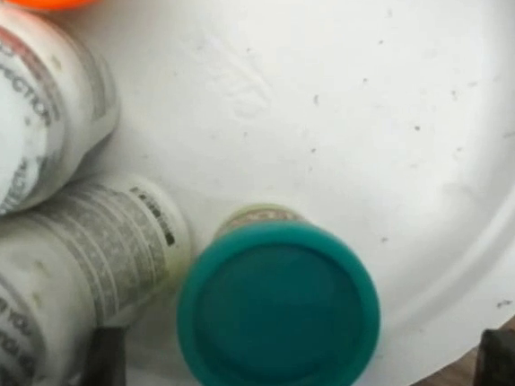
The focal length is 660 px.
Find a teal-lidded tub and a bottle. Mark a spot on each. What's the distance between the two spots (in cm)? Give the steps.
Teal-lidded tub: at (279, 320), depth ≈ 16.6 cm
Bottle: at (32, 293), depth ≈ 13.4 cm
Gap in the image plane ≈ 5.6 cm
Depth gap = 16.6 − 13.4 = 3.2 cm
Straight-line distance = √(gap in the image plane² + depth gap²) = √(5.6² + 3.2²) = 6.4 cm
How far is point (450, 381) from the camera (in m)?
0.228
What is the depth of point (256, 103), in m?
0.201
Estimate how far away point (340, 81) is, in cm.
19.8
